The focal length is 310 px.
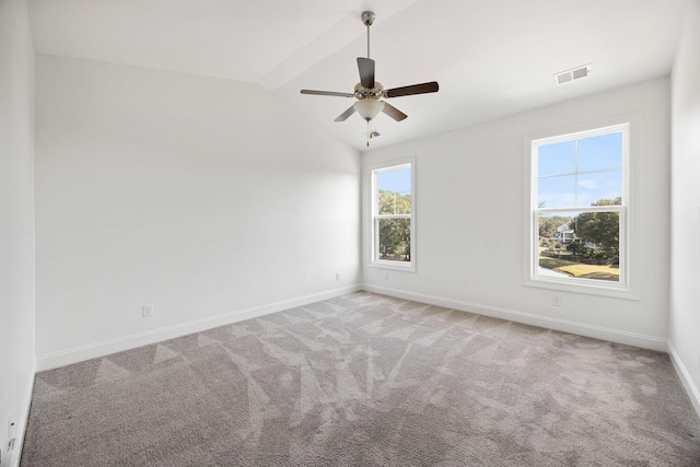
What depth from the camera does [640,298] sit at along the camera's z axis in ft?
9.91

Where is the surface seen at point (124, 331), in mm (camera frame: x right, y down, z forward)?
(-2238, 975, 3090)

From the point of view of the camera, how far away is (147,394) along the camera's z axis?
2.30 meters

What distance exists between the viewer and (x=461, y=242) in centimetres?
434

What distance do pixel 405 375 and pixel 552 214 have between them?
8.52ft

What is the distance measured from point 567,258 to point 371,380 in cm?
270

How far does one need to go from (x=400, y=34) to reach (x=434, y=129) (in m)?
1.72

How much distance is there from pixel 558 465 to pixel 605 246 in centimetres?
260

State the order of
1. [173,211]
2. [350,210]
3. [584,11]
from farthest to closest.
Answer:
[350,210], [173,211], [584,11]

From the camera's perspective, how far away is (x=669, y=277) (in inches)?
113

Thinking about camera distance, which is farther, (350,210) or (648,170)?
(350,210)

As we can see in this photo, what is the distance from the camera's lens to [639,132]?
2.97m

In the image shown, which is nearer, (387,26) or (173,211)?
(387,26)

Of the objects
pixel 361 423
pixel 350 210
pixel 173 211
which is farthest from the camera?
pixel 350 210

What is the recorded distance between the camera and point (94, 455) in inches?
66.8

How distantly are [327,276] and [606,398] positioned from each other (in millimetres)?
3595

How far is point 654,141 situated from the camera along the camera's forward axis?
9.54ft

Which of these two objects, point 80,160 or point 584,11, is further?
point 80,160

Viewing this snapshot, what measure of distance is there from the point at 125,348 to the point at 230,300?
1.12 meters

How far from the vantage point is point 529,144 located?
368 centimetres

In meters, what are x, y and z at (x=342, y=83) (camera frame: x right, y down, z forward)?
(-0.08, -1.77, 3.69)

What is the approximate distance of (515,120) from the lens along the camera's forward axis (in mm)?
3781

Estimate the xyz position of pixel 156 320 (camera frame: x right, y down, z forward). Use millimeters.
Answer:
(-2042, 926, 3299)
